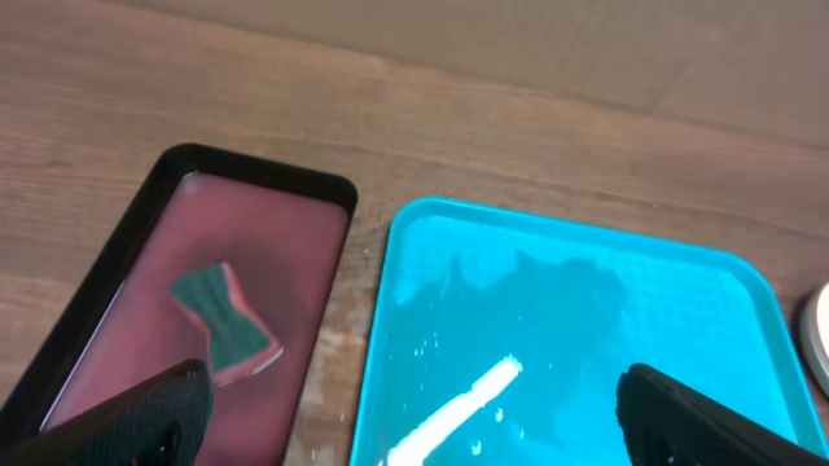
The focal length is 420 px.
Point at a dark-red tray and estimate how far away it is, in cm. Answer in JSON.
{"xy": [266, 246], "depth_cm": 39.6}
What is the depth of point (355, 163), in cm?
46.4
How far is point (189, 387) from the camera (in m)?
0.09
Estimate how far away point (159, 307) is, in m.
0.35
